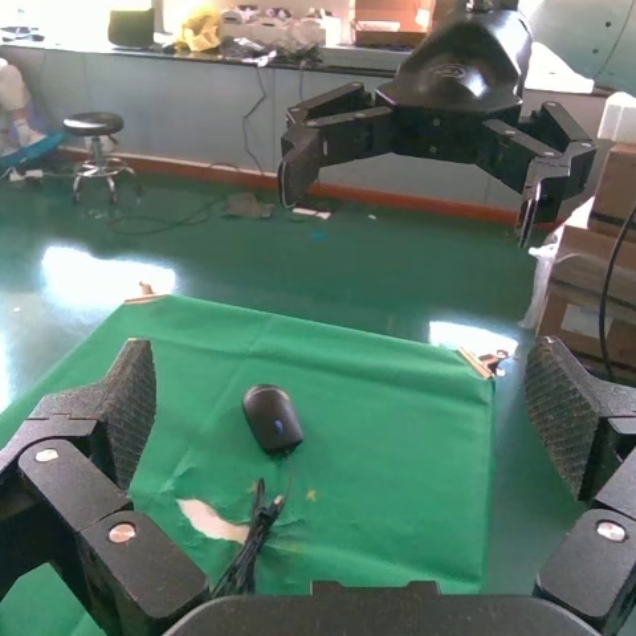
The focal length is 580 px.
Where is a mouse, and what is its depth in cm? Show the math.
Pixel: (272, 415)
Endpoints: (260, 385), (285, 453)
Apparent span = √((285 − 260)² + (453 − 385)²) = 72 px
Actual span ≈ 9.6 cm
Depth = focal length × actual span / apparent span = 580 × 9.6 / 72 = 77.3 cm
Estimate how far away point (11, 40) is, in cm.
379.9
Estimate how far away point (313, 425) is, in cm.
74.9
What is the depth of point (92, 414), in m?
0.121
